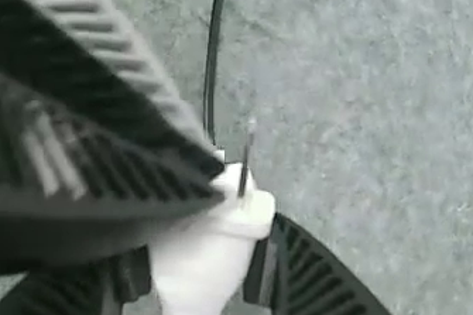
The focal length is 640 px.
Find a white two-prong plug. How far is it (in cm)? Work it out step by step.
Pixel: (201, 257)
Endpoints: (150, 256), (234, 291)
Apparent size = √((234 - 150)² + (291 - 256)²) = 91 px
Actual size ≈ 1.8 cm
Distance from the camera = focal length × actual size / apparent size = 640 × 1.8 / 91 = 12.7 cm
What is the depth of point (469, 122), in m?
0.37
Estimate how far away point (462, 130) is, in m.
0.37
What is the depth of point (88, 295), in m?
0.10
